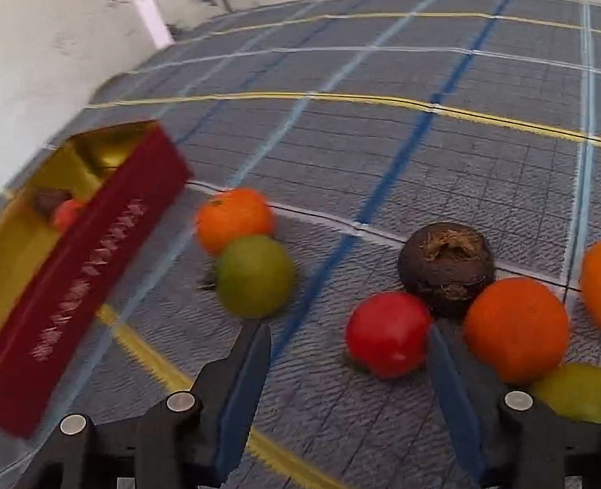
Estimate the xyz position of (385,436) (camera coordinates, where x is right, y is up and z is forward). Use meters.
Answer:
(0.028, -0.067, 0.119)

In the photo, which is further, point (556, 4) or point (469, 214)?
point (556, 4)

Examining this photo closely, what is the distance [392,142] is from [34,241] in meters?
0.34

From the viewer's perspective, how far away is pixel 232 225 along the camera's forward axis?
0.18 m

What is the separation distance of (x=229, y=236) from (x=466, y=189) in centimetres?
11.9

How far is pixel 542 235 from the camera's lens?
145mm

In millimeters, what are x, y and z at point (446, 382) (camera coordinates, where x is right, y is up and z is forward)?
(37, -36, 88)

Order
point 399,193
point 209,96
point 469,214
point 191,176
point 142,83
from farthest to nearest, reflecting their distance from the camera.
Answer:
point 142,83, point 209,96, point 191,176, point 399,193, point 469,214

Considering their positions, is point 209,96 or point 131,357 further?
point 209,96

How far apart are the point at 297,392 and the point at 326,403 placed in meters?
0.01

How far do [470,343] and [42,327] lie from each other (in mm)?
215

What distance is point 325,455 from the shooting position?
0.12 meters

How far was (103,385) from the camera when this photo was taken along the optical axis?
17.4 centimetres

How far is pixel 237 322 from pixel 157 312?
5.3 centimetres

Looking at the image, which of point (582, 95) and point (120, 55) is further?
point (120, 55)

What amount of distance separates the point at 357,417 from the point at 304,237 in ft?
0.31

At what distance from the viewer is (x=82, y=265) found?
0.658 feet

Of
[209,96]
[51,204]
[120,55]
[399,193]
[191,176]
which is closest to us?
[399,193]

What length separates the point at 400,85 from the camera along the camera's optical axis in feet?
0.86

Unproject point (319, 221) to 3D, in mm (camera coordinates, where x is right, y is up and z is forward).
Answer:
(10, 12, 197)

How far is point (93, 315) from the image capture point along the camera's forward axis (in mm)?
209

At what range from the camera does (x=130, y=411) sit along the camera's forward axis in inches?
6.23

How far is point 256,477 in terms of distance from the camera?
0.12m
